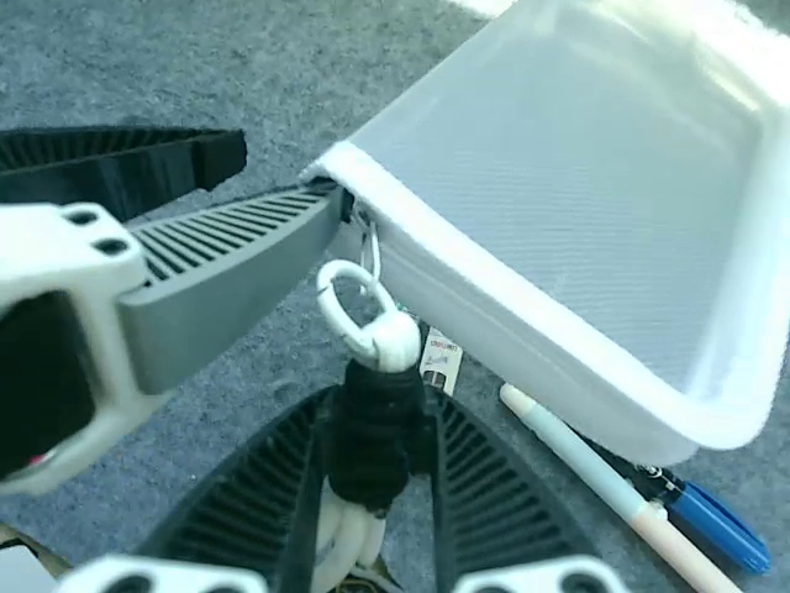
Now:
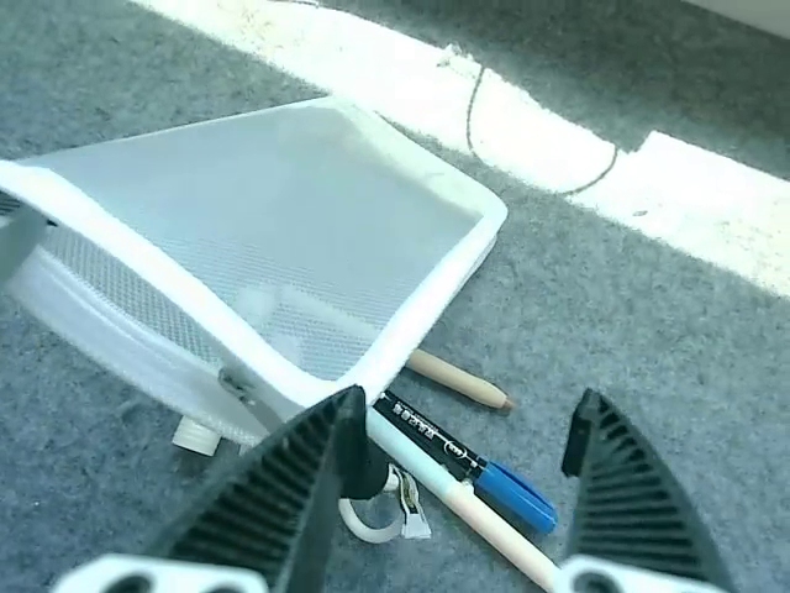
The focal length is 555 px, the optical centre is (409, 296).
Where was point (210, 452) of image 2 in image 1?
hidden
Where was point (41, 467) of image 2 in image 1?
[196, 441]
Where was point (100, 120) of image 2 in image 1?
[239, 59]
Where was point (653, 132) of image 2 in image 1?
out of view
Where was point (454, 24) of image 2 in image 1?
out of view
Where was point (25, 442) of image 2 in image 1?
[180, 414]
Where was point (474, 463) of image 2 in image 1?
[671, 485]
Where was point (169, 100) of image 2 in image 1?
[311, 33]
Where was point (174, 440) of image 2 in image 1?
hidden
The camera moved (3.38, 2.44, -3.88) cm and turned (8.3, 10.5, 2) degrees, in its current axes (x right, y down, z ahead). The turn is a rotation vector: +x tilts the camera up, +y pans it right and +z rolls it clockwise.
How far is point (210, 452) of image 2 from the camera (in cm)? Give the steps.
Match in image 1: hidden, so can't triangulate
Estimated depth ≈ 25.2 cm
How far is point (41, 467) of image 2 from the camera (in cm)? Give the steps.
Match in image 1: (196, 441)
Lens distortion: small
Corrected for the turn = (196, 441) rotated by (-8.3, -10.5, -2) degrees = (60, 561)
Parallax in y = 561 − 467 = 94 px
Pixels from centre = 561 − 296 = 265 px
Depth = (focal length × move down − pixels from centre × move ahead) / parallax = (555 × 2.44 − 265 × (-3.88)) / 94 = (1354.2 − (-1028.2)) / 94 = 2382.4 / 94 = 25.3 cm
